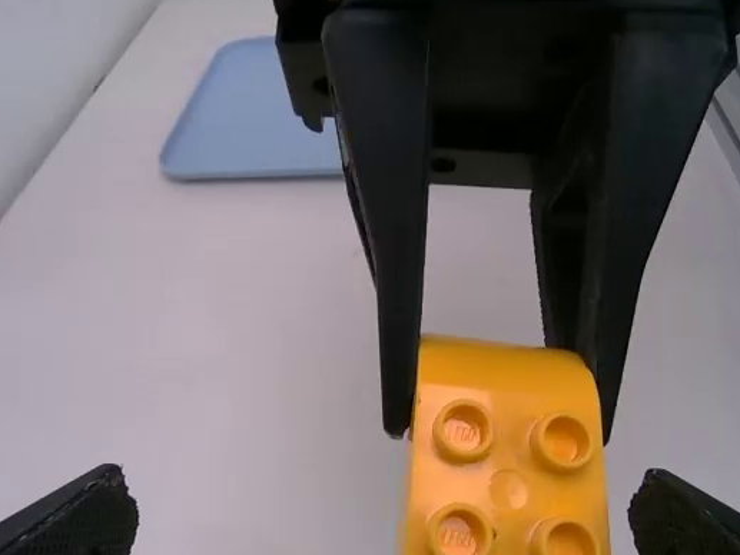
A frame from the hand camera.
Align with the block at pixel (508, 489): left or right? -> The block at pixel (508, 489) lies to the gripper's right.
